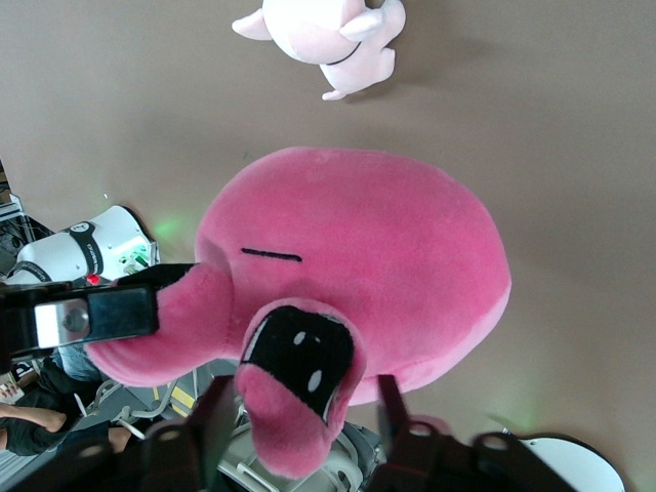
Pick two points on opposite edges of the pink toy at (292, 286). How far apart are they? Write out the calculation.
Physical size ≈ 13.2 cm
Endpoints: (206, 213), (412, 388)
Size in pixels = √((412 − 206)² + (388 − 213)²) = 270 px
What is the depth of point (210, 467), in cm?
12.6
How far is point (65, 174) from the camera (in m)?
1.108
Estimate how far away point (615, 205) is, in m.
0.449
